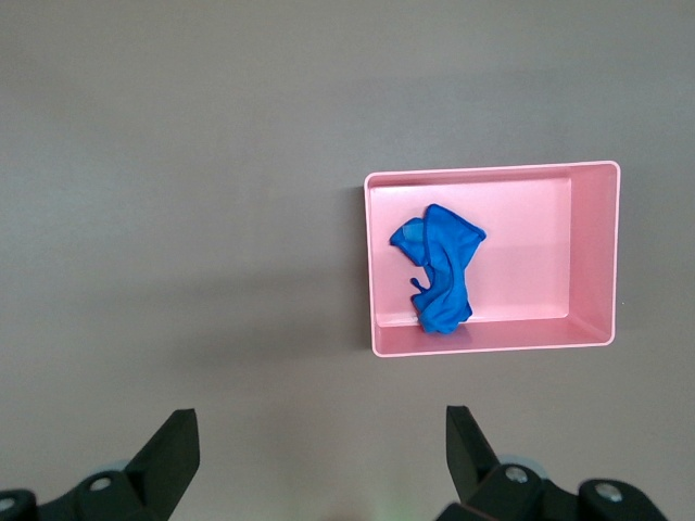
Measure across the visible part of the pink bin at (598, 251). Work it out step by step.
Real size ≈ 33.6 cm
Opposite edges: (368, 265), (615, 253)
Size in pixels = √((615 - 368)² + (265 - 253)²) = 247 px
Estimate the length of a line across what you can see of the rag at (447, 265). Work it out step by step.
Real size ≈ 17.7 cm
Opposite edges: (426, 207), (467, 319)
Size in pixels = √((467 - 426)² + (319 - 207)²) = 119 px
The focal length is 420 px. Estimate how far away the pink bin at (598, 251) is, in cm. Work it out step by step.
Distance from the camera = focal length × real size / size in pixels = 420 × 33.6 / 247 = 57.1 cm
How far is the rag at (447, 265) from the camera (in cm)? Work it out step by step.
Distance from the camera = focal length × real size / size in pixels = 420 × 17.7 / 119 = 62.5 cm
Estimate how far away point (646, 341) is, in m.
0.650
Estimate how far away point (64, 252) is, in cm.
64.4
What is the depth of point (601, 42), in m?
0.591
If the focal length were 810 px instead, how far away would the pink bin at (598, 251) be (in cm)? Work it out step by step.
Distance from the camera = focal length × real size / size in pixels = 810 × 33.6 / 247 = 110.2 cm
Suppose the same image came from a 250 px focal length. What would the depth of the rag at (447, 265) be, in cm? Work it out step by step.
Distance from the camera = focal length × real size / size in pixels = 250 × 17.7 / 119 = 37.2 cm
